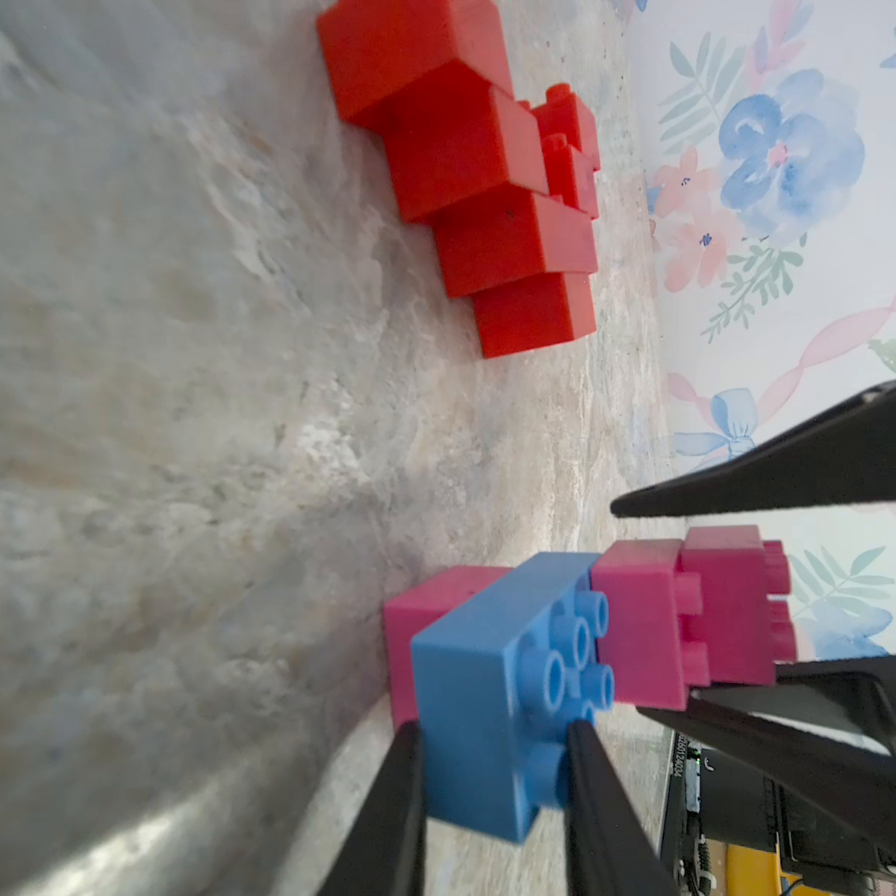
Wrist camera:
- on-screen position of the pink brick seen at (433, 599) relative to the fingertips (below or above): Above.
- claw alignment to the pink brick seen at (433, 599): Left 1.4 centimetres; up 0.9 centimetres.
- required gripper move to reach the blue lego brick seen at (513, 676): Right 0.3 centimetres; up 2.1 centimetres; back 0.5 centimetres.
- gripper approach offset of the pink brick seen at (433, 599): 2.6 centimetres.
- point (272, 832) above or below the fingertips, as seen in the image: Below.
